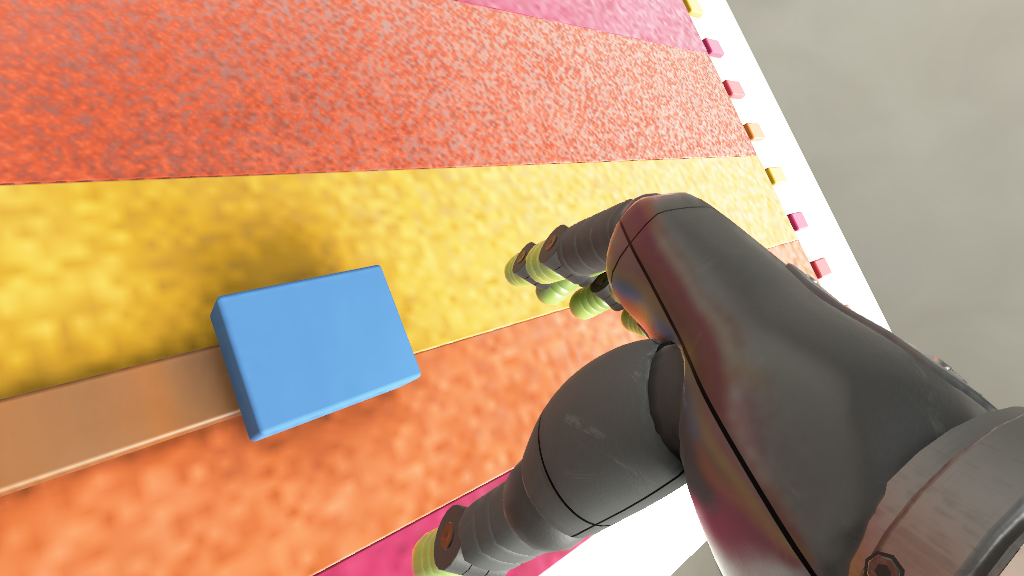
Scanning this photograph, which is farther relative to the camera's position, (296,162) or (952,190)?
(952,190)

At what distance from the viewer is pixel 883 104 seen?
1743 mm

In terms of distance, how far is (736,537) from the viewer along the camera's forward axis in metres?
0.07

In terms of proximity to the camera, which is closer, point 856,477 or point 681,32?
point 856,477

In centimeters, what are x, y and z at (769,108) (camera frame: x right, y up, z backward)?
(32.9, 22.9, -66.8)

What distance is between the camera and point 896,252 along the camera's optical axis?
1790mm

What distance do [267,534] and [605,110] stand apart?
37.1 cm

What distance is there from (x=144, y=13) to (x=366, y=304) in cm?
17.0

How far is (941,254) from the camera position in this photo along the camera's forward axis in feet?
5.58

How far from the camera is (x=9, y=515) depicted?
15.9 centimetres

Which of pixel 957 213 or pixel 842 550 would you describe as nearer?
pixel 842 550

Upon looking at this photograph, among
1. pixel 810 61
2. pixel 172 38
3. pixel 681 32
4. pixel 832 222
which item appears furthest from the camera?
pixel 810 61

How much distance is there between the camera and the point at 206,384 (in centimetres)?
19.3

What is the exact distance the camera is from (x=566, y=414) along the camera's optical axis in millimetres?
105

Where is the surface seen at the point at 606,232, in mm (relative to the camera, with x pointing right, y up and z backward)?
(27, 16, -150)

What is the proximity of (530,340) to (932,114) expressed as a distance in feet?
6.49

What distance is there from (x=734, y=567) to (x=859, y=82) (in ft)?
7.17

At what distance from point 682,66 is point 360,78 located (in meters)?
0.37

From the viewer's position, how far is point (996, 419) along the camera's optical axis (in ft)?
0.21

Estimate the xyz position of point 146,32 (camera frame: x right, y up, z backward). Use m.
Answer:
(-0.164, 0.114, -0.234)

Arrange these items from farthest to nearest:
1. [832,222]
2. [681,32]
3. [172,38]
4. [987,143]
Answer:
1. [987,143]
2. [832,222]
3. [681,32]
4. [172,38]

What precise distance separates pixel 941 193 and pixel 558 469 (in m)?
2.10

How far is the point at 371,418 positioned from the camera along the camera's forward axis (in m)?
0.23
